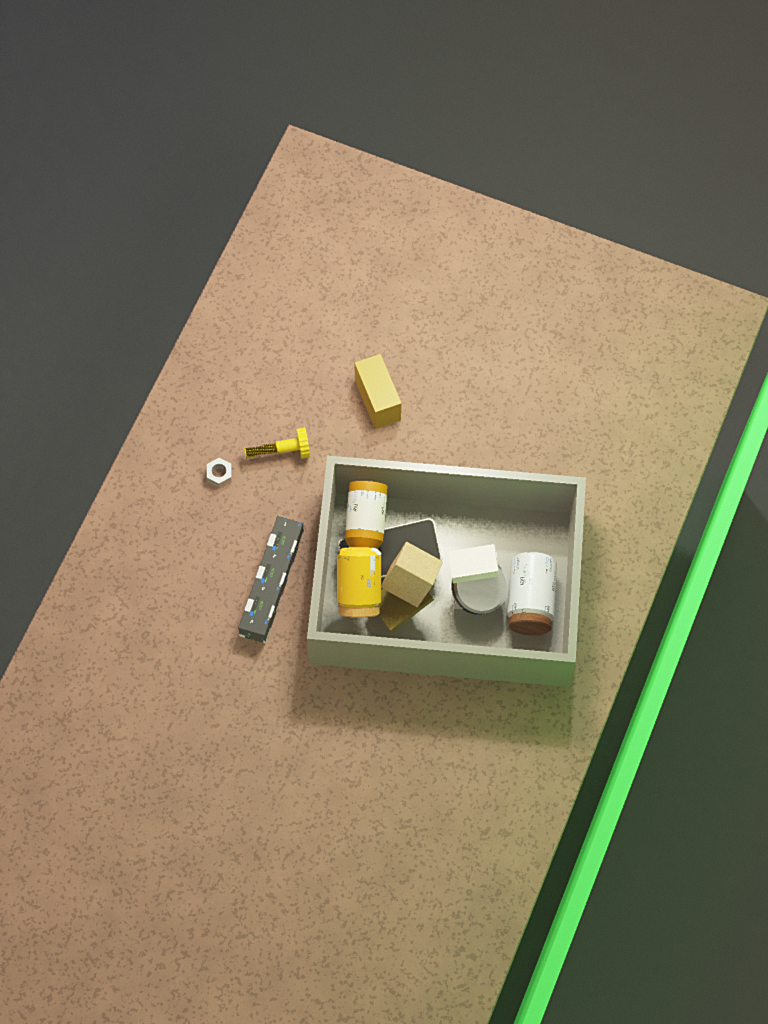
**Report the depth value at the jar near <358, 582>. I need it in feet. Reply in plain English.**
Close to 9.8 feet.

**need distance the box near <271, 579> to the jar near <358, 582>
I need it in feet. Reply in plain English.**
Roughly 0.6 feet in a straight line.

**what is distance of the bottle near <365, 514> to the camera
I need it in feet. Reply in plain English.**
Somewhere near 10.0 feet.

**Find the distance between the box near <271, 579> and the camera. I need it in feet. Reply in plain English.**
I'd estimate 10.1 feet.

**How far is the spot at pixel <487, 503> from me, looking through this camera (feet)? Reply in plain English.**
10.4 feet, roughly.

**Distance from camera to the spot at pixel <415, 572>: does it exceed 20 feet? Answer yes or no.**
no

**How far off is the spot at pixel <412, 601> from whoever took this picture (feet)? Reply in plain English.**
Roughly 9.9 feet.

**If I'm looking through this camera, how far away is the spot at pixel <289, 286> (feet)? Reply in plain English.**
Maybe 10.9 feet.

